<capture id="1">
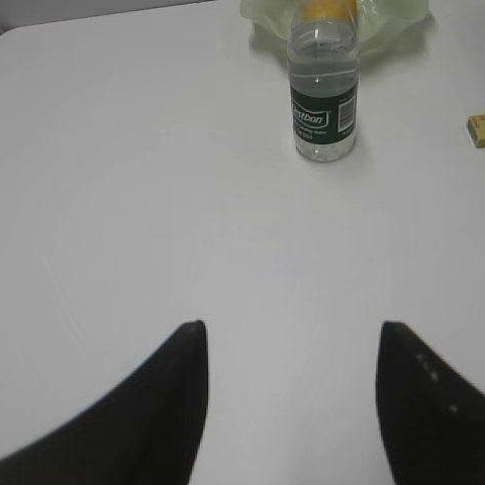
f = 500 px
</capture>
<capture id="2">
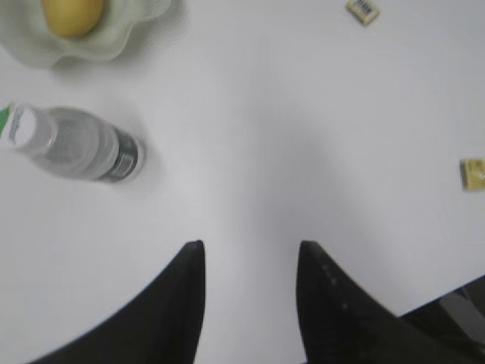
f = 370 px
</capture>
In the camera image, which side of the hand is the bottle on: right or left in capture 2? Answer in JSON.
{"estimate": "left"}

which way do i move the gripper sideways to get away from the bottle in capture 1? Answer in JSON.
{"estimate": "left"}

